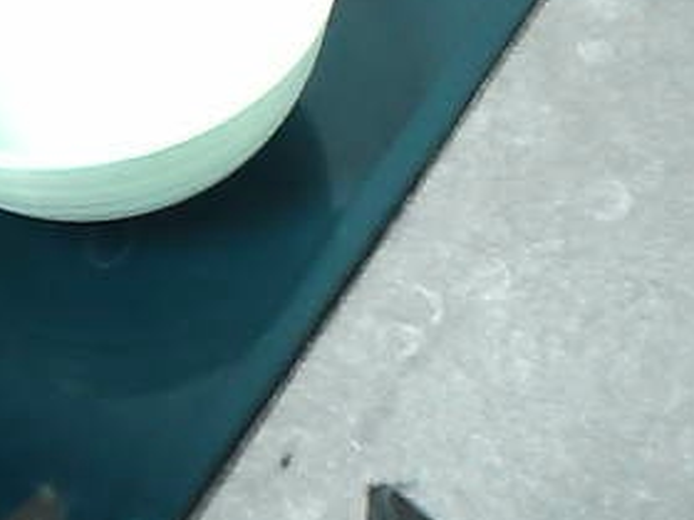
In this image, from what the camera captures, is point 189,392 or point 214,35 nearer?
point 189,392

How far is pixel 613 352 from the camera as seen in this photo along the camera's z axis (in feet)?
0.973

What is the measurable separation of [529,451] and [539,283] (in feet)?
0.161

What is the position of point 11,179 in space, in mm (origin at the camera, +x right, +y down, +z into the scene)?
(-79, -19, 257)

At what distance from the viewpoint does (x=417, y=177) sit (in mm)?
322

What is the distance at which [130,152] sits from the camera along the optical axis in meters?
0.253

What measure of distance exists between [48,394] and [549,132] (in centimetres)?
16.2

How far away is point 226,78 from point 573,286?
115 millimetres

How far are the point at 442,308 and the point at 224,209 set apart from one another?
67 millimetres

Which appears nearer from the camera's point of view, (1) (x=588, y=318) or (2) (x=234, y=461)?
(2) (x=234, y=461)

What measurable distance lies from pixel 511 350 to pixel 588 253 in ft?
0.124

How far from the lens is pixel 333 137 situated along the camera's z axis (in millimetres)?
331

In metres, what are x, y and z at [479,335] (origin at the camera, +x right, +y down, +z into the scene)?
(0.034, 0.020, 0.298)

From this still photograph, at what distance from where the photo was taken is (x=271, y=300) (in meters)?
0.299

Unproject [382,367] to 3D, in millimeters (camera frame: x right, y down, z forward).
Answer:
(9, 28, 293)

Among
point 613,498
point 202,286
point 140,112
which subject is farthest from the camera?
point 140,112

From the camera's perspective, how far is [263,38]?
32.0 cm

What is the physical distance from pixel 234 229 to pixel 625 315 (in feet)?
0.348

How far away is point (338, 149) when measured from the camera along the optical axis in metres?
0.329

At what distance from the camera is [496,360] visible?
0.295 metres

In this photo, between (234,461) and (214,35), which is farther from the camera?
(214,35)

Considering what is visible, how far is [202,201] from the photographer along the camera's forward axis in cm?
31.8

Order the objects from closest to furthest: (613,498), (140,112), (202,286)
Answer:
(613,498) < (202,286) < (140,112)
